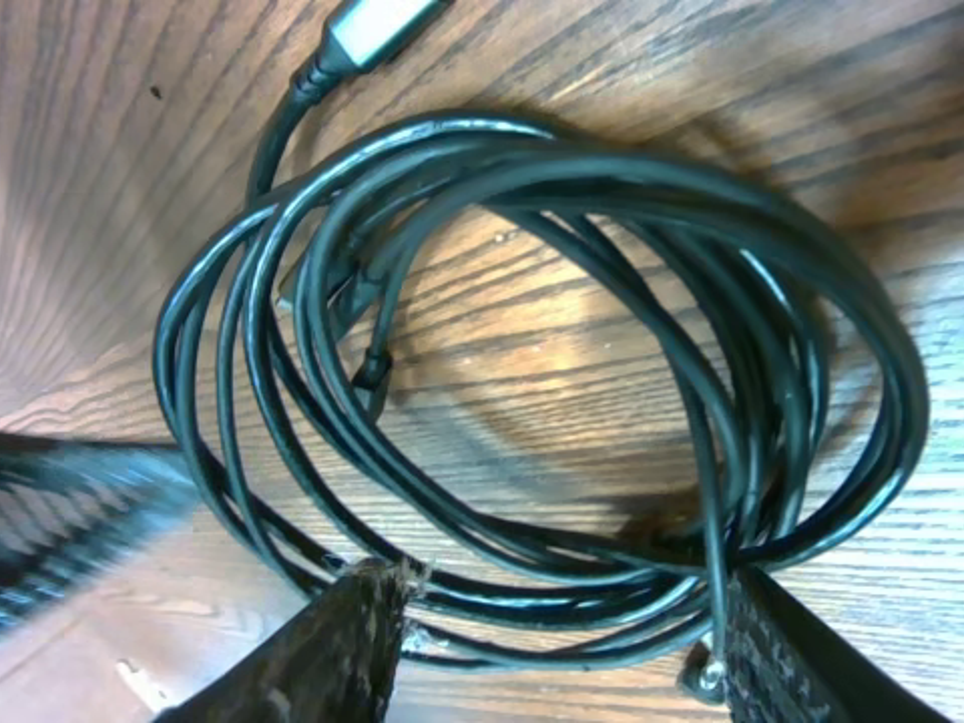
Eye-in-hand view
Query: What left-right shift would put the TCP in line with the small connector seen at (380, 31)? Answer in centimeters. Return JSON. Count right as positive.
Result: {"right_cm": -3.5}
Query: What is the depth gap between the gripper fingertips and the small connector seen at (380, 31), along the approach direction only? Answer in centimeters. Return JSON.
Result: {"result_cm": 5.9}
